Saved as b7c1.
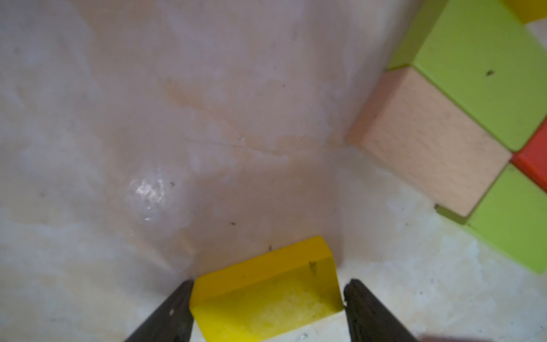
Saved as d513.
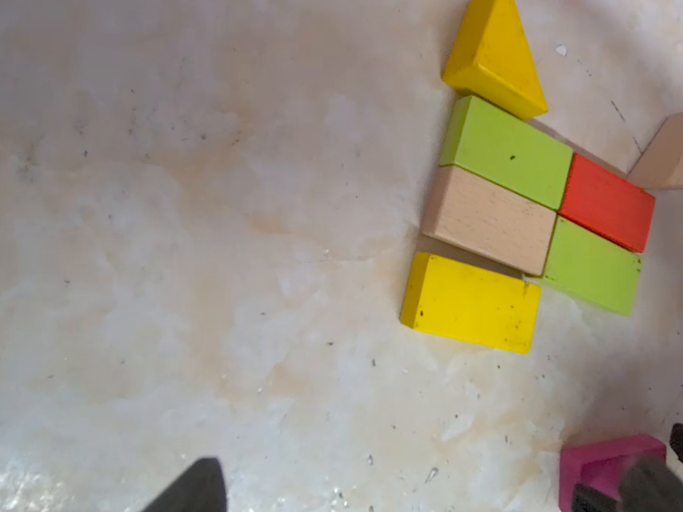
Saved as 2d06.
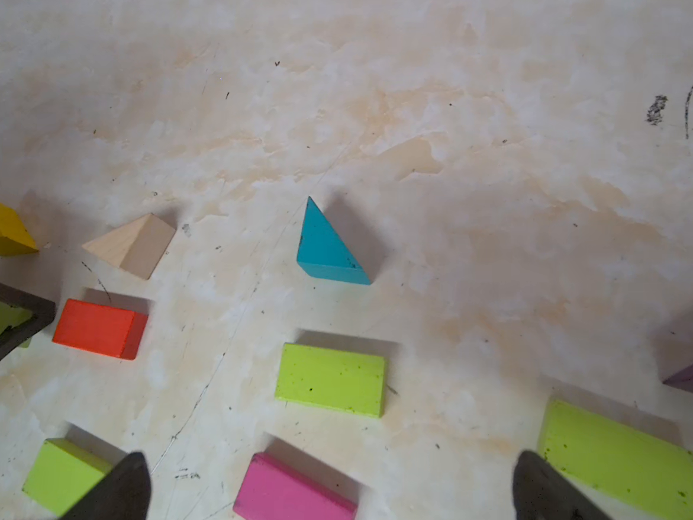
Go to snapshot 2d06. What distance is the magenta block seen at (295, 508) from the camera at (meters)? About 0.203 meters.
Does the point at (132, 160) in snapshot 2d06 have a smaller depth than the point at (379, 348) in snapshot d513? No.
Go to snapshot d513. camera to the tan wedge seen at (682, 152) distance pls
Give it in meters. About 0.223 meters.
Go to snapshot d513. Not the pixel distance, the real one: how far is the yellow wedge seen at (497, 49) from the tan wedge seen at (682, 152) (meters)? About 0.120 meters.
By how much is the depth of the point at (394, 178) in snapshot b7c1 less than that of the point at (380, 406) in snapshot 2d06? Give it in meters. 0.117 meters.
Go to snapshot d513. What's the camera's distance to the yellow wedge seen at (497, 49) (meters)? About 0.187 meters.
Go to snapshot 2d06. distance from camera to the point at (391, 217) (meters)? About 0.260 meters.
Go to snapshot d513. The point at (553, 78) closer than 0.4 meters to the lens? Yes.
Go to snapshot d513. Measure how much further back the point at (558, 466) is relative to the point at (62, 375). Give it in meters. About 0.062 meters.
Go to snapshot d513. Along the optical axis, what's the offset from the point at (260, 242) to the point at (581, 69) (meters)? About 0.038 meters.
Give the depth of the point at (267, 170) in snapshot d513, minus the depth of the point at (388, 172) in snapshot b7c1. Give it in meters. 0.100 meters.
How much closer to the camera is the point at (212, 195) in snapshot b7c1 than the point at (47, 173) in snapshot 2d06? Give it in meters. 0.250 meters.
